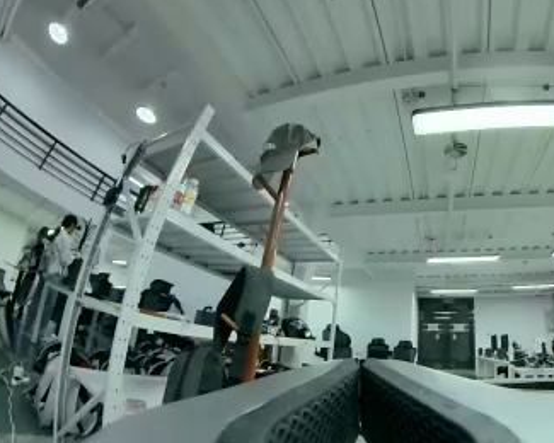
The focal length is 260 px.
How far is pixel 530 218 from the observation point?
2495mm

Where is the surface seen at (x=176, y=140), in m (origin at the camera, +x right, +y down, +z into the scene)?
(-0.513, -0.400, 1.306)

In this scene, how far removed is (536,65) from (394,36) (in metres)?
0.965

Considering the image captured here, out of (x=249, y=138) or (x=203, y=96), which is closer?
(x=203, y=96)

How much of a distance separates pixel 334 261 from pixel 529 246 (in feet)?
12.771

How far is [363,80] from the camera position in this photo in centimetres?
161.0

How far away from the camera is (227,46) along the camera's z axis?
72.04 inches

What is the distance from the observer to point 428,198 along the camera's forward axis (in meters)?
2.869

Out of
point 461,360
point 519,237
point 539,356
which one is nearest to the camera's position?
point 539,356

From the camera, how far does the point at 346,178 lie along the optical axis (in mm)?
2966

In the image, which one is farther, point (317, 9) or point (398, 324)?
point (398, 324)

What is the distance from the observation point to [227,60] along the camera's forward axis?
1946 mm

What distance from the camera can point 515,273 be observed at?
12.165ft

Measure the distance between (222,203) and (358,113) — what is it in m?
1.355

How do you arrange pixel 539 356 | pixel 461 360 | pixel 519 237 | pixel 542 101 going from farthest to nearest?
1. pixel 461 360
2. pixel 519 237
3. pixel 539 356
4. pixel 542 101

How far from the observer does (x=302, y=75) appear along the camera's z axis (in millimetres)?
1913

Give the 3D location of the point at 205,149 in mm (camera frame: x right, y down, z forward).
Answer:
(-365, -359, 1318)

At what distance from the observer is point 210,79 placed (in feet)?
6.628

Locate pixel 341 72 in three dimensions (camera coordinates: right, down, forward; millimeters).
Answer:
(431, -1142, 1776)

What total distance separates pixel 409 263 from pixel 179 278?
406.9 cm

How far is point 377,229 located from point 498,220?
6.201 feet

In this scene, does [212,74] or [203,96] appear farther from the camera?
[203,96]

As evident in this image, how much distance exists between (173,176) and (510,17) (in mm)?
2085
